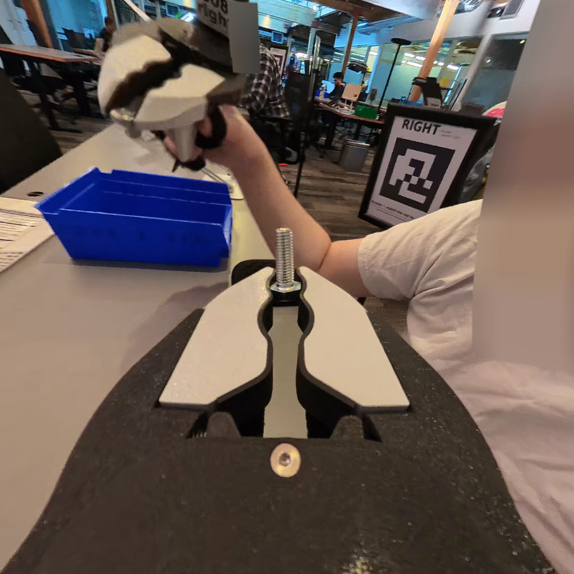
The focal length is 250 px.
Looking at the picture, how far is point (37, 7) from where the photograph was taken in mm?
3908

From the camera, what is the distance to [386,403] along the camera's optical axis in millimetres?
64

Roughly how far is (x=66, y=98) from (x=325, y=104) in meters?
4.139

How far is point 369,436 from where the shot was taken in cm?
6.1

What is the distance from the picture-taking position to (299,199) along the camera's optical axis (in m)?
2.789

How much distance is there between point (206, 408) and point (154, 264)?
49.1cm

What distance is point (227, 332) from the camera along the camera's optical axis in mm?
85

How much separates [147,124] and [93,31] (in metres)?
7.679

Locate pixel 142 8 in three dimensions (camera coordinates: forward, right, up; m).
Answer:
(4.787, -2.781, 5.362)

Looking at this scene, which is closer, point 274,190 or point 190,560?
point 190,560

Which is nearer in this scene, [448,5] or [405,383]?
[405,383]

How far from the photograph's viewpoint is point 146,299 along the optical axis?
41.6 centimetres

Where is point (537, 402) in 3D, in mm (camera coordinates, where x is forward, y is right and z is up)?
(215, 218, -101)

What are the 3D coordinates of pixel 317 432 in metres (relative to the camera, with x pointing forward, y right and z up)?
(0.298, 0.037, -0.173)

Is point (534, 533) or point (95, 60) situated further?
point (95, 60)

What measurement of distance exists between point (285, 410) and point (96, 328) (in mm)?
290

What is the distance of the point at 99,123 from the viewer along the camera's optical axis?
3774mm

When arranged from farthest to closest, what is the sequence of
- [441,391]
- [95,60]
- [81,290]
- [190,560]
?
[95,60] → [81,290] → [441,391] → [190,560]

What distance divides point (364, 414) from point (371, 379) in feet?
0.035

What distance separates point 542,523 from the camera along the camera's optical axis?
0.668 feet

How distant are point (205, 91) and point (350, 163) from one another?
4.411 meters

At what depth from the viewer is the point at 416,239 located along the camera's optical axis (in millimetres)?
334

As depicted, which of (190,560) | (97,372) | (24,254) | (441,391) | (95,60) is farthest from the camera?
(95,60)
